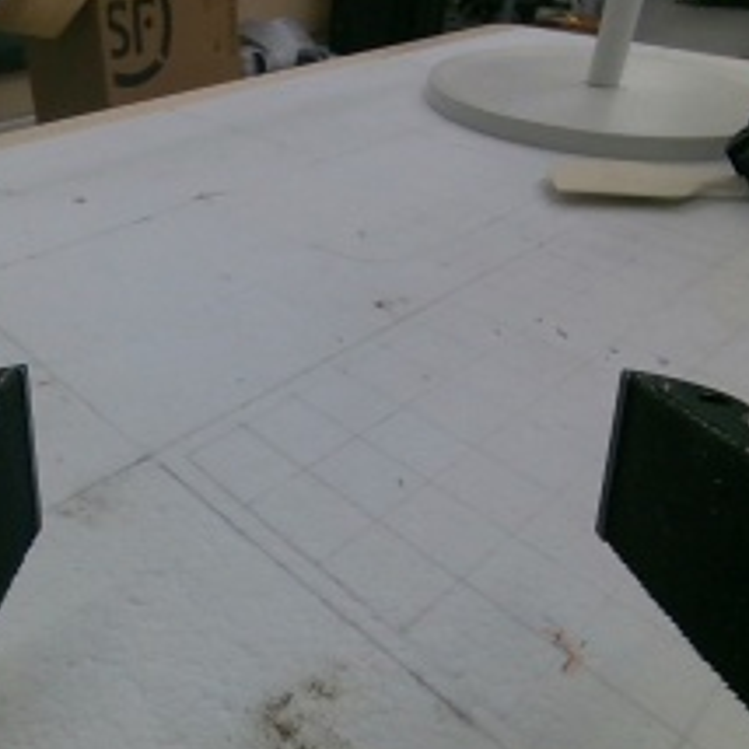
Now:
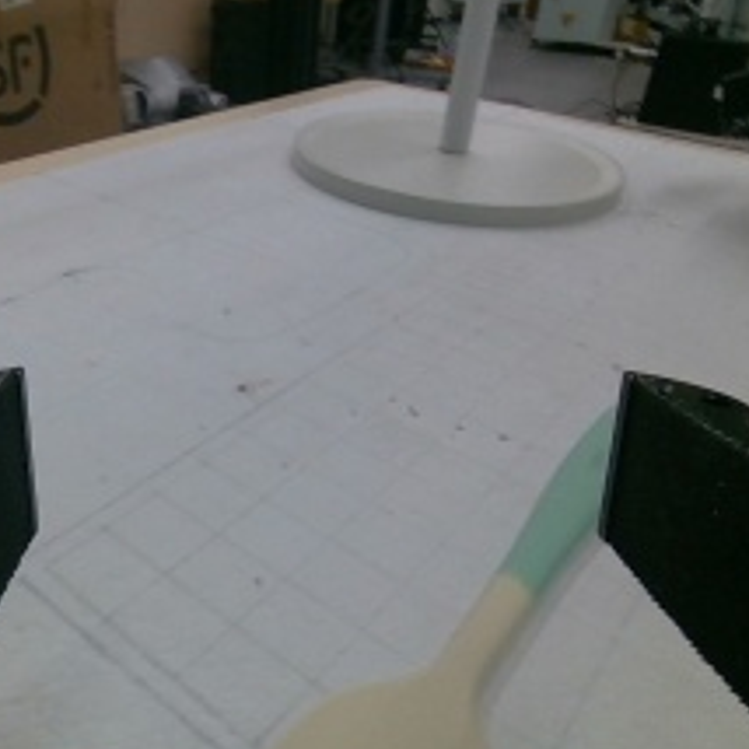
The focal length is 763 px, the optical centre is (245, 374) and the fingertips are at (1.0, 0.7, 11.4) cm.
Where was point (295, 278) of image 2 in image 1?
[432, 205]
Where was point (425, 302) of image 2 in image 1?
[572, 230]
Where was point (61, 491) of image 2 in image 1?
[198, 390]
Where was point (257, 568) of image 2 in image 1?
[399, 470]
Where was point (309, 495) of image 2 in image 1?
[452, 405]
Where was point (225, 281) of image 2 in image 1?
[359, 207]
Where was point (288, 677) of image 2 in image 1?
[434, 572]
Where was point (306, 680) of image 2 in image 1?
[452, 577]
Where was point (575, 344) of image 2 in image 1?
[744, 274]
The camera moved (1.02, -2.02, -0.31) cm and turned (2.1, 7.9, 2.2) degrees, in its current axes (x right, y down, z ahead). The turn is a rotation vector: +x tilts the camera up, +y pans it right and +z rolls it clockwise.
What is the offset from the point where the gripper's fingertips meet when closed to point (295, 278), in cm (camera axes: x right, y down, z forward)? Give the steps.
Same point in image 1: (432, 205)
Lens distortion: small
Without the rotation = (432, 205) rotated by (-2.1, -7.9, -2.2) degrees = (317, 233)
Shift in y = 233 - 278 = -45 px
Pixels from centre = 233 - 374 = -141 px
Depth = (focal length · move down - pixels from centre · move ahead) / shift = (763 · (-2.02) - (-141) · (-0.31)) / (-45) = (-1541.26 - 43.71) / (-45) = -1584.97 / (-45) = 35.2 cm
Right of the camera = (x - centre x) · depth / focal length = (295 - 245) · 35.2 / 763 = 2.3 cm
Down from the camera = (y - centre y) · depth / focal length = (278 - 374) · 35.2 / 763 = -4.4 cm
From the fingertips = (right, down, depth) - fingertips = (2.3, -4.4, 35.2) - (1.0, 0.7, 11.4) = (1.3, -5.1, 23.8) cm
Between the fingers? no
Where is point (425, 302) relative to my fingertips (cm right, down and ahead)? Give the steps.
Same point in image 1: (572, 230)
Lens distortion: small
Without the rotation = (572, 230) rotated by (-2.1, -7.9, -2.2) degrees = (447, 255)
Shift in y = 255 - 302 = -47 px
Pixels from centre = 255 - 374 = -119 px
Depth = (focal length · move down - pixels from centre · move ahead) / shift = (763 · (-2.02) - (-119) · (-0.31)) / (-47) = (-1541.26 - 36.89) / (-47) = -1578.15 / (-47) = 33.6 cm
Right of the camera = (x - centre x) · depth / focal length = (425 - 245) · 33.6 / 763 = 7.9 cm
Down from the camera = (y - centre y) · depth / focal length = (302 - 374) · 33.6 / 763 = -3.2 cm
From the fingertips = (right, down, depth) - fingertips = (7.9, -3.2, 33.6) - (1.0, 0.7, 11.4) = (6.9, -3.9, 22.2) cm
Between the fingers? no
